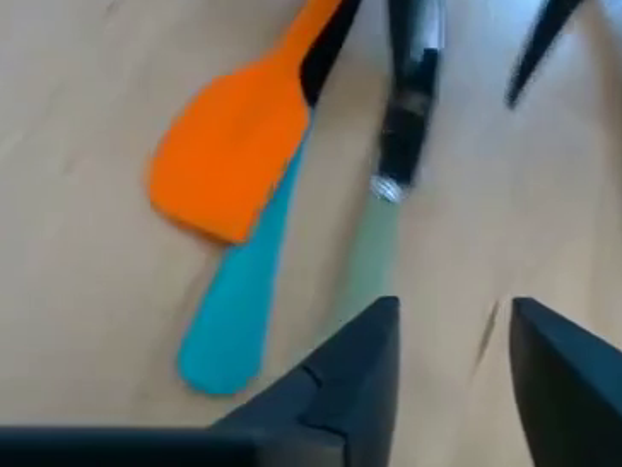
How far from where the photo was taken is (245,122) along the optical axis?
0.192 m

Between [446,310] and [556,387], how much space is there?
11.5 cm

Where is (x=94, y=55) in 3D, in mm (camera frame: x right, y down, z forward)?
(-68, -57, 189)

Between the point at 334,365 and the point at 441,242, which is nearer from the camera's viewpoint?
the point at 334,365

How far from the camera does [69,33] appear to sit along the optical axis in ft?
0.620

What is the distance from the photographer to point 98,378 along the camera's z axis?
0.156 metres

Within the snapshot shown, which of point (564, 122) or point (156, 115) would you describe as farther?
point (564, 122)

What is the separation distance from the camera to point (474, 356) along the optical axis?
0.188m

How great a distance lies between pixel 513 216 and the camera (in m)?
0.215

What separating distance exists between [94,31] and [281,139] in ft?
0.225

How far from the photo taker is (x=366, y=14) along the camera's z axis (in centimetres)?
22.9

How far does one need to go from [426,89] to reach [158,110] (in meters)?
0.099

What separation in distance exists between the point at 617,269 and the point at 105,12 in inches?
8.65

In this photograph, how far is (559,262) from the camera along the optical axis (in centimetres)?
21.3

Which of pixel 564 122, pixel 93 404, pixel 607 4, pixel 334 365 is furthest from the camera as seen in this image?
pixel 607 4

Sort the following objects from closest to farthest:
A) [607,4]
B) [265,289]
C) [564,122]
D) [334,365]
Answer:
[334,365], [265,289], [564,122], [607,4]

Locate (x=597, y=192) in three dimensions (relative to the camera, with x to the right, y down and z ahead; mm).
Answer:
(129, -19, 232)

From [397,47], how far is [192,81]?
0.075m

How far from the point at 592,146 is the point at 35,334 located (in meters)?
0.230

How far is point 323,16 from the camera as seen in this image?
0.692ft

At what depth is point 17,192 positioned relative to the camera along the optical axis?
0.168 metres

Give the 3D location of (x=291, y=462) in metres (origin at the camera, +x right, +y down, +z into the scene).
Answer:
(-0.001, 0.017, 0.041)

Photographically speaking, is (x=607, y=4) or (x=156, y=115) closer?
(x=156, y=115)
